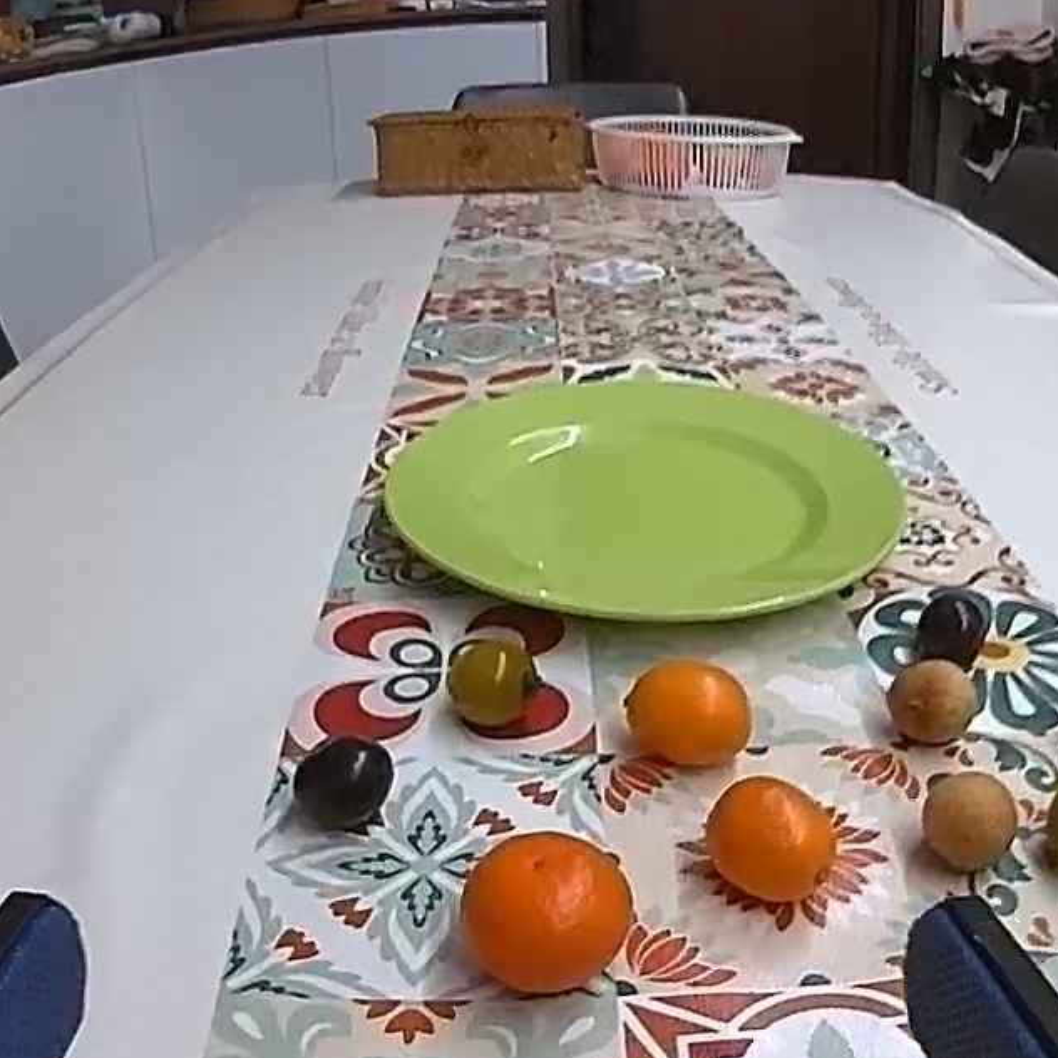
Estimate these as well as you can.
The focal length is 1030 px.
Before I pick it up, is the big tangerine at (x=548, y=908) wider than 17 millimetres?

Yes

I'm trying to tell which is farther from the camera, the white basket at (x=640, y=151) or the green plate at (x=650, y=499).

The white basket

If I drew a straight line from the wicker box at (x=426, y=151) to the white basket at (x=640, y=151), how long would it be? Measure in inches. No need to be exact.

About 10 inches

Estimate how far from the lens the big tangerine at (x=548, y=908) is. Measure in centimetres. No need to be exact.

About 23 centimetres

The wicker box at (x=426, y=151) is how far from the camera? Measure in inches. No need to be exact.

About 46 inches

